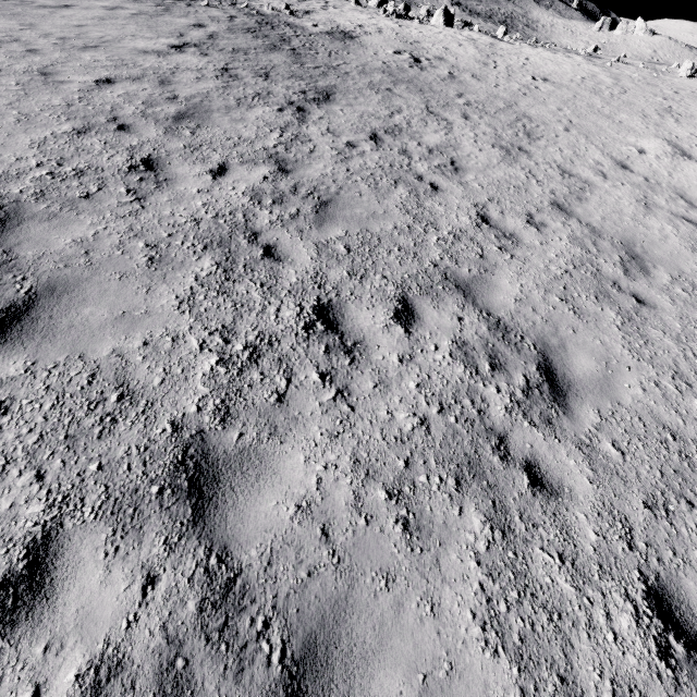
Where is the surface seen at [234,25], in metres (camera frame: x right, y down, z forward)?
(-4.31, -12.22, 13.19)

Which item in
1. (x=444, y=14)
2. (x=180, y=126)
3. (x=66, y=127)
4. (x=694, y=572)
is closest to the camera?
(x=694, y=572)

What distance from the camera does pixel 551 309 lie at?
506cm

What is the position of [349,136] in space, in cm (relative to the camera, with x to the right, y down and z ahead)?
(1, -482, 793)

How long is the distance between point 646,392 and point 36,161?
884 cm

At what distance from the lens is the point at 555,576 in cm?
289

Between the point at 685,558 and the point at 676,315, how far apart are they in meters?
3.99

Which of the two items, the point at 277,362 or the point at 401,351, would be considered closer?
the point at 277,362

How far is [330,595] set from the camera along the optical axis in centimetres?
252

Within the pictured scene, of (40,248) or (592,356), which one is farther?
(592,356)

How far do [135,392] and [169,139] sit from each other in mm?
5267

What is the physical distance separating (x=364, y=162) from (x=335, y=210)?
7.10 ft

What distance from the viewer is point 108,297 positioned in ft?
12.4

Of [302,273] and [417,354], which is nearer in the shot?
[417,354]

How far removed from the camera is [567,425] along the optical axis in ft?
12.6

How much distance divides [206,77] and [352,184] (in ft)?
18.2

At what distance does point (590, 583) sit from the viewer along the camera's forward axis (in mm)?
2902

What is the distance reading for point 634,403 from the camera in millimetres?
4191

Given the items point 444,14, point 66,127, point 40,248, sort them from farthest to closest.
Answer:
1. point 444,14
2. point 66,127
3. point 40,248

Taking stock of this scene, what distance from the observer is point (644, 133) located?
1130 centimetres

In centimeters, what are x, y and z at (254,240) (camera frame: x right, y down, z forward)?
(-132, -152, 488)

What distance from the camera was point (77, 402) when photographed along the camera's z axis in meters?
3.02

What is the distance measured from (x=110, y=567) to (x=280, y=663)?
1.31 meters
